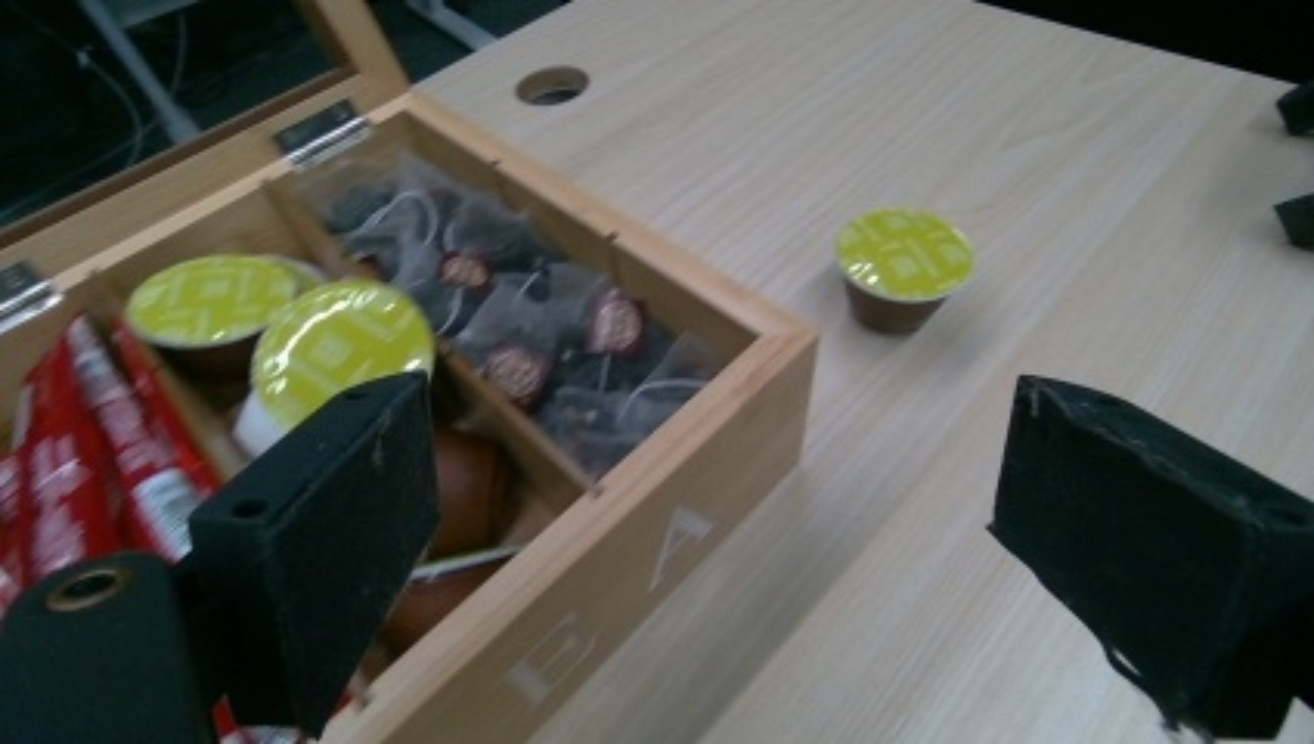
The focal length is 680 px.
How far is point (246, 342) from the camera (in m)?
0.24
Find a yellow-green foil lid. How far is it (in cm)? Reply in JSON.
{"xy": [906, 255], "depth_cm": 27.1}
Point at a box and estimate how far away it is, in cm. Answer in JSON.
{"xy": [618, 531], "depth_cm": 17.3}
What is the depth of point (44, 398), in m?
0.20
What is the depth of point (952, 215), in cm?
33.6
